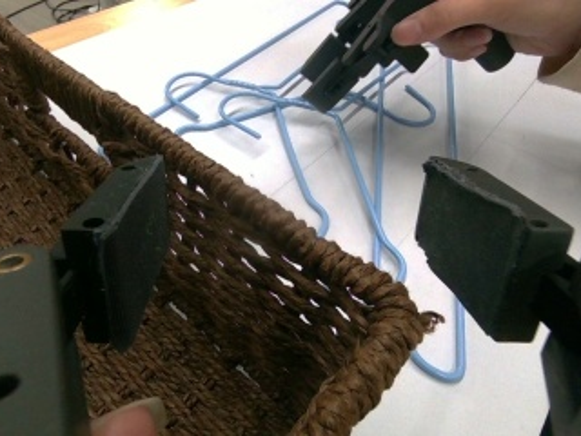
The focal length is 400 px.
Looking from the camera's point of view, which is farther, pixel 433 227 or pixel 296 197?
pixel 296 197

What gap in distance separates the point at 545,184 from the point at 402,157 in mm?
114

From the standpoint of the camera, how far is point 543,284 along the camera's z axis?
82 mm

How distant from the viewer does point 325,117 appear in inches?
14.06

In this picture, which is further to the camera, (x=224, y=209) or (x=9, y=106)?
(x=9, y=106)

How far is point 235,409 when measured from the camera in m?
0.186

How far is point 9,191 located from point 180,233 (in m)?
0.174

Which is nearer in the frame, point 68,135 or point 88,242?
point 88,242

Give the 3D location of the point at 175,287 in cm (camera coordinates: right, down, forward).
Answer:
(-6.4, 3.9, 21.4)

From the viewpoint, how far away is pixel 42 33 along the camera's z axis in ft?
1.472

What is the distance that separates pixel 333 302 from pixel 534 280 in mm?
53

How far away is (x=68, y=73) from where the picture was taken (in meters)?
0.171

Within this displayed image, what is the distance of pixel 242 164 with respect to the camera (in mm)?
306

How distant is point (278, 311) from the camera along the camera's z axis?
0.138 meters

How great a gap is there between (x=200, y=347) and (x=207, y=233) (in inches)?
3.30

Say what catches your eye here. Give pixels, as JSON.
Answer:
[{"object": "hangers", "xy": [378, 182]}]

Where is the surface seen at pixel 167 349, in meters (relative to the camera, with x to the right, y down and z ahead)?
(-0.064, 0.068, 0.201)

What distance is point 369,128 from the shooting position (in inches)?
13.84
